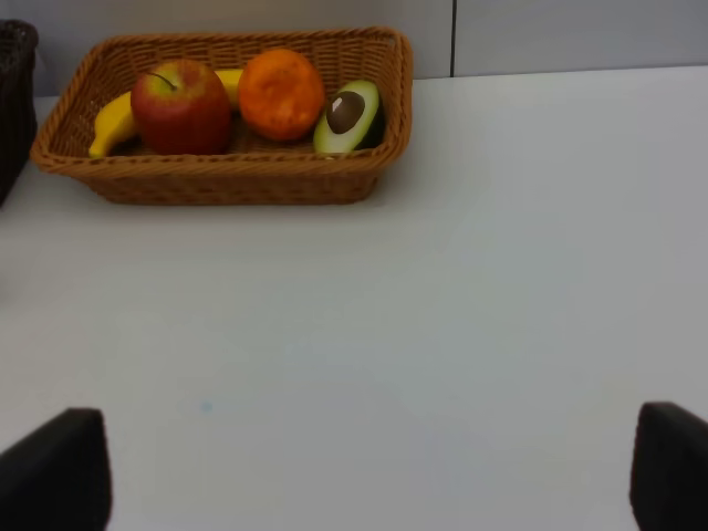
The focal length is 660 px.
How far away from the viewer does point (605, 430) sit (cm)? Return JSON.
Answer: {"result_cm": 40.0}
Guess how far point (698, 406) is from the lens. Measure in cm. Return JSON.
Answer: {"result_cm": 40.6}
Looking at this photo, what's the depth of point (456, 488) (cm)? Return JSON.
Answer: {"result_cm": 38.3}
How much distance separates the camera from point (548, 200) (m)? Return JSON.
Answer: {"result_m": 0.534}
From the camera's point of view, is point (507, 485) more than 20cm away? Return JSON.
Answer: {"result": true}
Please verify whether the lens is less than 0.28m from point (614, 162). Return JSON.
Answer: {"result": false}
